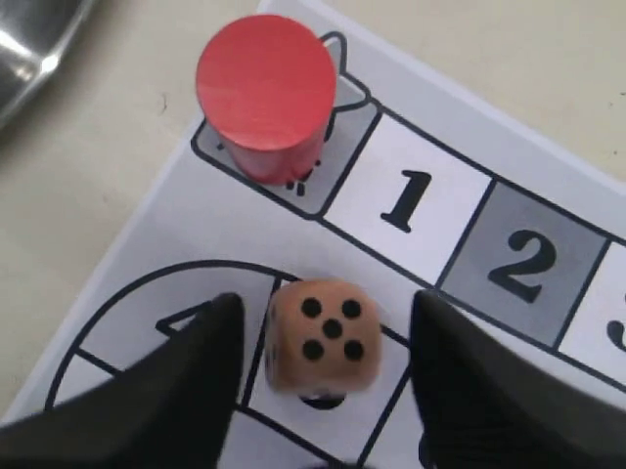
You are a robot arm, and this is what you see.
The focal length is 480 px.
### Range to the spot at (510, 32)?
17.8 centimetres

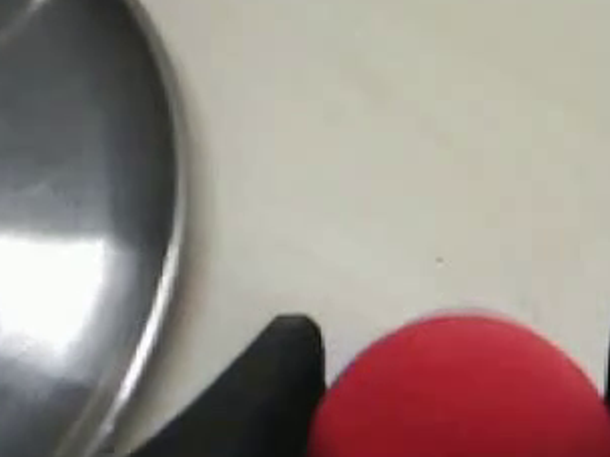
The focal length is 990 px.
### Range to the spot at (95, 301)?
30.1 centimetres

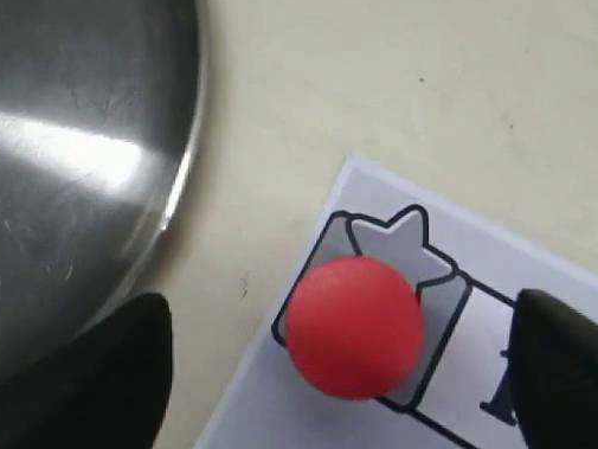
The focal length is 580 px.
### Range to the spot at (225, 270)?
20.4 centimetres

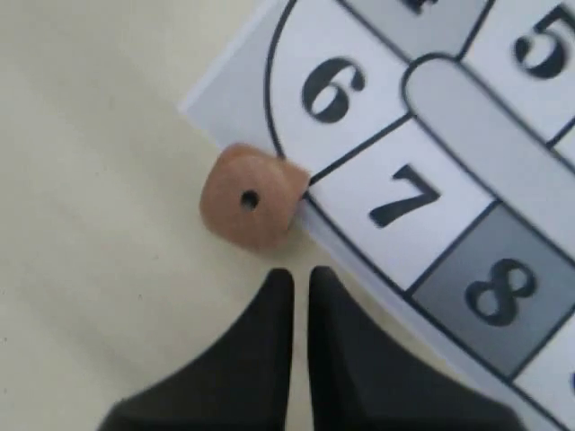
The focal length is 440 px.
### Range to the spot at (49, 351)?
17.5 centimetres

